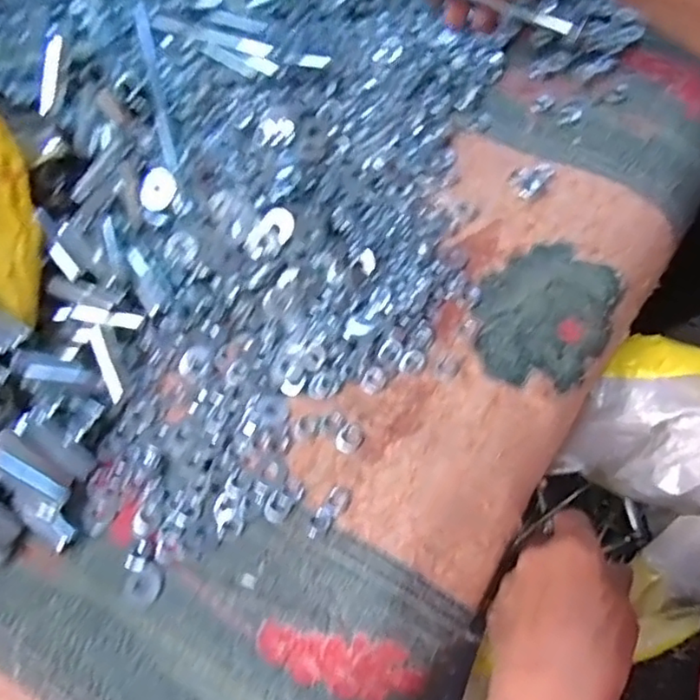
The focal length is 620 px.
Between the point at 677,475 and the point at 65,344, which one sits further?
the point at 677,475

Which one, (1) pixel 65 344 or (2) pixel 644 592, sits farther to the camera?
(2) pixel 644 592

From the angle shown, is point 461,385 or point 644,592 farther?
point 644,592

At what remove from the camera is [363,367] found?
35.3 cm

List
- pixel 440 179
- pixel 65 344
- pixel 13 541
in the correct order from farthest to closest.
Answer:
pixel 440 179, pixel 65 344, pixel 13 541

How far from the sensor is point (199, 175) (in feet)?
1.26

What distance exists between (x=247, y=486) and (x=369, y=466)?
66 mm

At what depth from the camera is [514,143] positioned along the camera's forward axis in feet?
1.35

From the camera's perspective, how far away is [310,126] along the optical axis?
40.4 cm

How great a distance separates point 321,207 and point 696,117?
25.4 cm

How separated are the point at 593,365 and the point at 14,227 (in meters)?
0.34

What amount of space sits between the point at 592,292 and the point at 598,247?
0.03 m

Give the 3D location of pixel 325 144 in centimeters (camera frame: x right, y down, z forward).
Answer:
(-1.5, -13.0, 40.4)

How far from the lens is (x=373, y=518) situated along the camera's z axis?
31.1 cm

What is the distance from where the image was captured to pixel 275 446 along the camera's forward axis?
0.34m

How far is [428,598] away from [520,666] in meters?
0.05

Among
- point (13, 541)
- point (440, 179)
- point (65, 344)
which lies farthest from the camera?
point (440, 179)

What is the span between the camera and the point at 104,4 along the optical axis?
0.41 metres

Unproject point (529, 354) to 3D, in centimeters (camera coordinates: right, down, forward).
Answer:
(10.1, 0.3, 34.2)

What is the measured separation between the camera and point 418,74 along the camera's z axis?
0.43 metres

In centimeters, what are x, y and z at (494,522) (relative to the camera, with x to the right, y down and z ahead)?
(7.7, 9.2, 31.8)

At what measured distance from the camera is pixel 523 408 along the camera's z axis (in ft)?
1.08

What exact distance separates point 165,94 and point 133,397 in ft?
0.61
